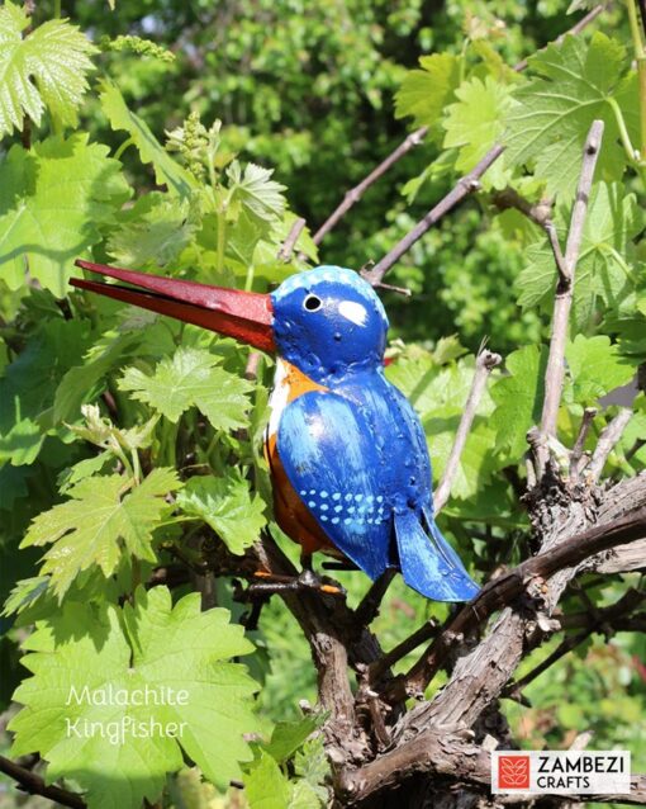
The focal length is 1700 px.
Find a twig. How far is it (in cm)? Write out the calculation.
Location: (569, 285)
Endpoints: (541, 471), (594, 121)
Apparent span = √((594 − 541)² + (471 − 121)²) = 354 px
Physical span ≈ 18.4 cm
Distance = focal length × physical span / apparent span = 1700 × 18.4 / 354 = 88.4 cm
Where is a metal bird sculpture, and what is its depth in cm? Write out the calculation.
Location: (326, 417)
Endpoints: (86, 261), (459, 600)
Apparent span = √((459 − 86)² + (600 − 261)²) = 504 px
Physical span ≈ 23.4 cm
Distance = focal length × physical span / apparent span = 1700 × 23.4 / 504 = 78.9 cm
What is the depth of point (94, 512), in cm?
75.0
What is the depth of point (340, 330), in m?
0.803
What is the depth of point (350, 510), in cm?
77.8
